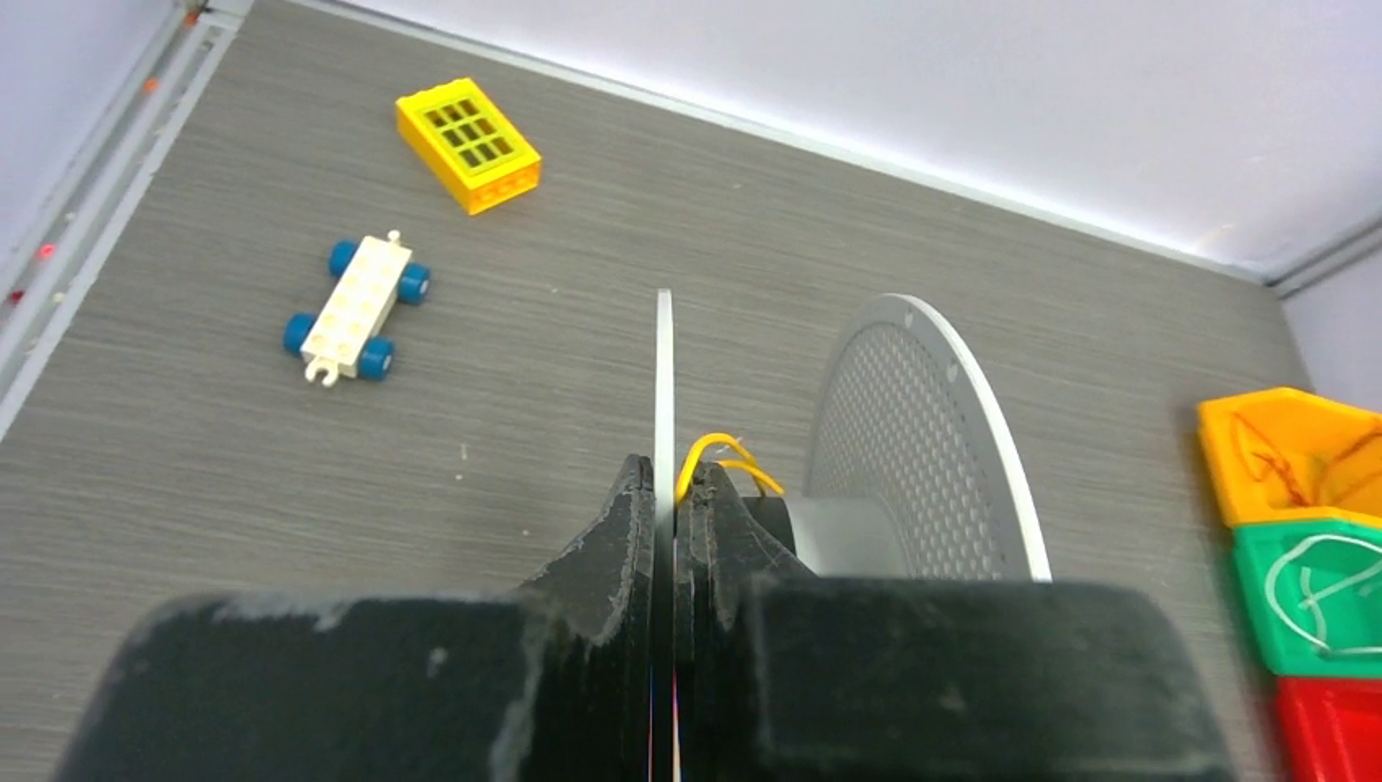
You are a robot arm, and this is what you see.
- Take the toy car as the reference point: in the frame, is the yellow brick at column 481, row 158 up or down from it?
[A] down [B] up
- [B] up
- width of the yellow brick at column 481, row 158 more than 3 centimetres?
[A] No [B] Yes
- [B] Yes
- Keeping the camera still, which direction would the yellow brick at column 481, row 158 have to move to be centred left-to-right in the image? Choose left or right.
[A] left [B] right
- [B] right
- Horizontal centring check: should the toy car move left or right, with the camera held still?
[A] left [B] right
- [B] right
